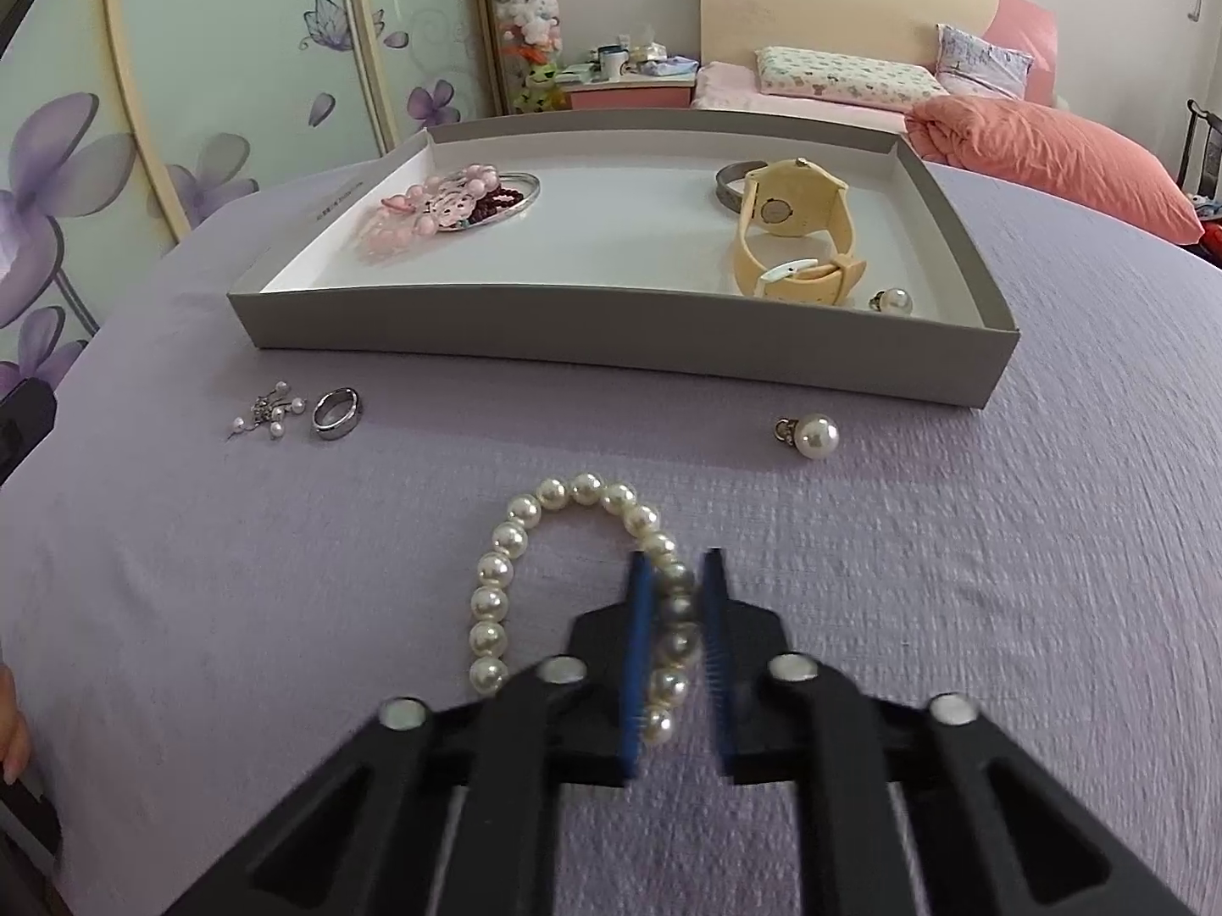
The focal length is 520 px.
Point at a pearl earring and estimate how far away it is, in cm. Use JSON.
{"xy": [812, 436], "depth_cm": 14.6}
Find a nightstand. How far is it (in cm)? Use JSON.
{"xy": [633, 92], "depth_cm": 153.9}
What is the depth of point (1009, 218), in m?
0.27
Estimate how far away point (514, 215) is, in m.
0.25
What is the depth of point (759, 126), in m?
0.28
